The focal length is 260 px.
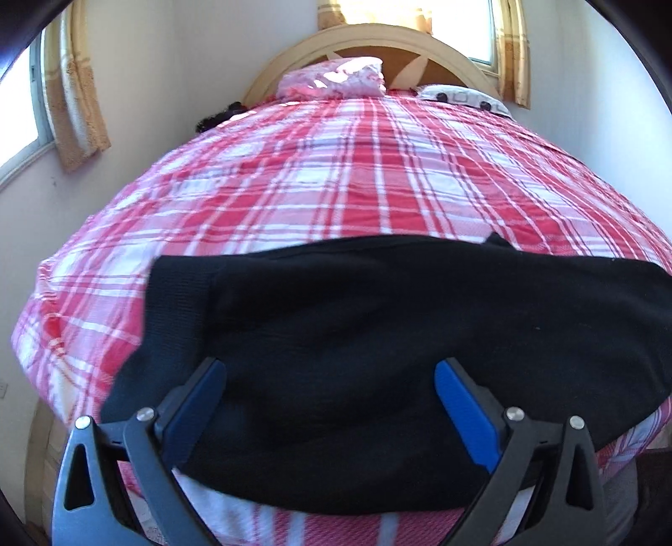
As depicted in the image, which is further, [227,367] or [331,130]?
[331,130]

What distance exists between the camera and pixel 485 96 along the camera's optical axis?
96.6cm

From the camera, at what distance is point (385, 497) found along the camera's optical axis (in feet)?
0.25

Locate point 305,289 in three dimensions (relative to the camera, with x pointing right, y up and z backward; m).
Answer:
(-0.012, -0.001, -0.130)

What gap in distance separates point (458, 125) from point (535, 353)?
2.375ft

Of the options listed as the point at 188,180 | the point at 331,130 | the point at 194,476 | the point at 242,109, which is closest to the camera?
the point at 194,476

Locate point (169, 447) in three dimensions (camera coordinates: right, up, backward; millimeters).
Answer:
(-45, -45, -51)

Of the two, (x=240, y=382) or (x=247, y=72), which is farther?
(x=247, y=72)

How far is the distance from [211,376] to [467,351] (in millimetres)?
118

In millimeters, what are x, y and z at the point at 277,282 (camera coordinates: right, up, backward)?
(-26, 2, -130)

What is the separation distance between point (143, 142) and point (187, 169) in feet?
4.25

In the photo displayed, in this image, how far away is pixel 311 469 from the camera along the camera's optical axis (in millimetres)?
85

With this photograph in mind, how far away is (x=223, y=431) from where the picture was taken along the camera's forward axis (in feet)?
0.30

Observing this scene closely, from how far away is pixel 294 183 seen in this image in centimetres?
27.7

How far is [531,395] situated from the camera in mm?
90

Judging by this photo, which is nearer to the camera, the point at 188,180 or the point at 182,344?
the point at 182,344

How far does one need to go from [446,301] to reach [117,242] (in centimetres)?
33.7

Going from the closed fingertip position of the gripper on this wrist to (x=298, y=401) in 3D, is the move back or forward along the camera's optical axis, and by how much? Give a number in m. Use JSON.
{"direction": "back", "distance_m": 0.026}

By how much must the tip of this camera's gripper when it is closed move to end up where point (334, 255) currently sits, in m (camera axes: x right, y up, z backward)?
(0.004, 0.052, -0.007)

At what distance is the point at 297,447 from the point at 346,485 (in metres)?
0.03

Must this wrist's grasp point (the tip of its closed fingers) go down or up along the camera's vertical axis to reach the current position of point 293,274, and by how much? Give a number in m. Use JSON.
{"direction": "up", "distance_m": 0.041}

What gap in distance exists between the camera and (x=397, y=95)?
107.5cm

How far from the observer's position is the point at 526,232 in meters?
0.19

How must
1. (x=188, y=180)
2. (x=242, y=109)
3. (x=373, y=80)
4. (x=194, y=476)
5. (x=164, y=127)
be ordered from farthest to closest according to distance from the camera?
(x=242, y=109), (x=164, y=127), (x=373, y=80), (x=188, y=180), (x=194, y=476)

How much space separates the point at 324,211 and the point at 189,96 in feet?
6.72

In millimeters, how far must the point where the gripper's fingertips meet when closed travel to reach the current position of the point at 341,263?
47

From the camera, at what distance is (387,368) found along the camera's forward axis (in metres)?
0.11
